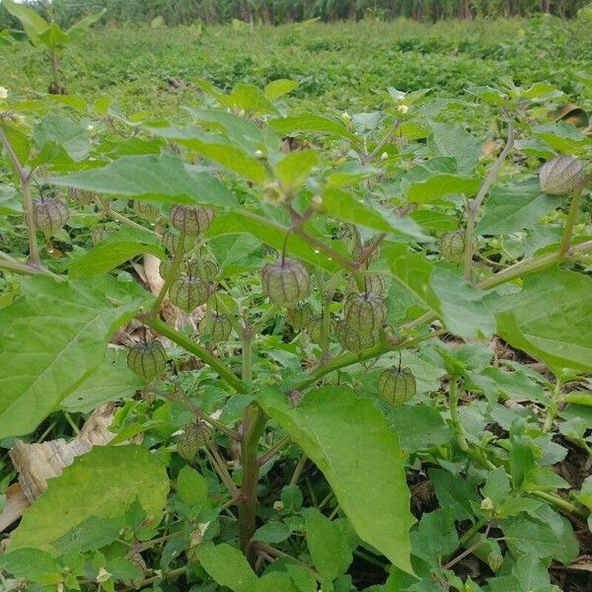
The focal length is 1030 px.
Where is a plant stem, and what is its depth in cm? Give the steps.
Pixel: (481, 200)
Endpoints: (465, 275), (510, 121)
Size in the image = √((510 - 465)² + (275 - 121)²) = 160 px
Physical size ≈ 9.4 cm
Distance = focal length · physical size / size in the image = 1030 · 9.4 / 160 = 60.5 cm
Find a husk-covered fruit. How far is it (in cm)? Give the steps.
Pixel: (286, 281)
Endpoints: (266, 264), (303, 298)
Size in the image = √((303 - 266)² + (298 - 264)²) = 50 px
Physical size ≈ 2.5 cm
Distance = focal length · physical size / size in the image = 1030 · 2.5 / 50 = 51.5 cm
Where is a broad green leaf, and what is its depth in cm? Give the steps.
Pixel: (152, 182)
Endpoints: (49, 180), (235, 197)
Size in the image = √((235 - 49)² + (197 - 180)²) = 187 px
Physical size ≈ 8.2 cm
Distance = focal length · physical size / size in the image = 1030 · 8.2 / 187 = 45.2 cm
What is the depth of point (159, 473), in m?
0.681
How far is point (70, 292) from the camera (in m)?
0.535
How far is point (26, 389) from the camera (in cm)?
49.8
